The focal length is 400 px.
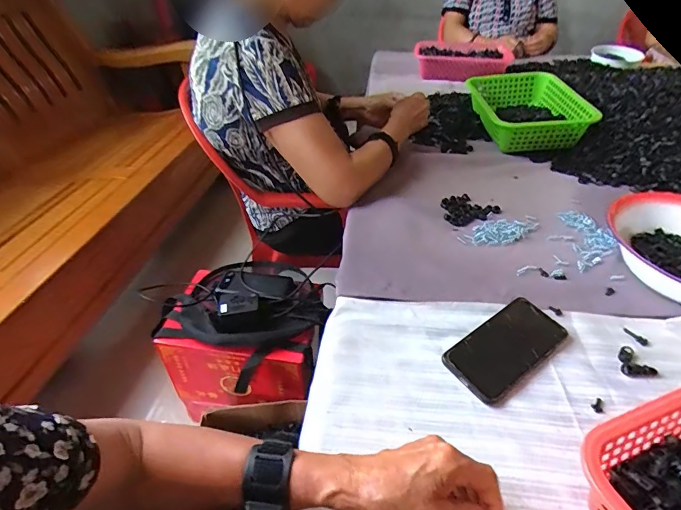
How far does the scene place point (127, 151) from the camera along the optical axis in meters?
1.132

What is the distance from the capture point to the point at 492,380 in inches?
17.88

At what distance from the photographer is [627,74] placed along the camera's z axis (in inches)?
39.01

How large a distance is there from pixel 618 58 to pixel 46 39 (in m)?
1.748

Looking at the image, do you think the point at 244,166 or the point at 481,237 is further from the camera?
the point at 244,166

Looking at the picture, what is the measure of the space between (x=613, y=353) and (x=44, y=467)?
557 millimetres

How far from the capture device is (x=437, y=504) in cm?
29.4

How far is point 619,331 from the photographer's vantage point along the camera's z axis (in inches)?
19.99

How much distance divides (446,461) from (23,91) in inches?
59.98

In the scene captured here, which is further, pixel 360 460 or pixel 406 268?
pixel 406 268

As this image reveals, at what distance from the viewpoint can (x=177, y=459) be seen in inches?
12.45

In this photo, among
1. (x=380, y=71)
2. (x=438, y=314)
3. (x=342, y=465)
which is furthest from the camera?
(x=380, y=71)

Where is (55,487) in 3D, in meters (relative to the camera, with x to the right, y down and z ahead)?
(-0.165, 0.135, 0.233)

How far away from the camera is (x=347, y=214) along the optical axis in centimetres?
72.7

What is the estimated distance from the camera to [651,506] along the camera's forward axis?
32.3 cm

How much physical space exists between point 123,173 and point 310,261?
61.2 cm

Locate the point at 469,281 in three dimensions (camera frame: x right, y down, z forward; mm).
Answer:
(182, 38, 571)

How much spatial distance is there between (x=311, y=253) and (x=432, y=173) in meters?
0.295

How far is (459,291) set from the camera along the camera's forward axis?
21.95 inches

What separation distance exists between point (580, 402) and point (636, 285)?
0.788ft

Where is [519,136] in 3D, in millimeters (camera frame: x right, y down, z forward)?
(369, -243, 828)

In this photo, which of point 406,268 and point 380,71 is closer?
point 406,268

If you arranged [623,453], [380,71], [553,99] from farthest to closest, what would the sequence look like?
[380,71]
[553,99]
[623,453]
